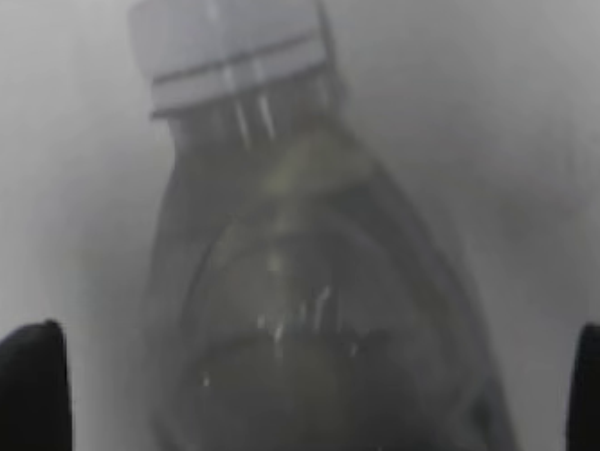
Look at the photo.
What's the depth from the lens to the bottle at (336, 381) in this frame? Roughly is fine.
I'd say 16 cm.
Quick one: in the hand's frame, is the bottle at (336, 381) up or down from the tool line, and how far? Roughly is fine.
Shift 2 cm down.
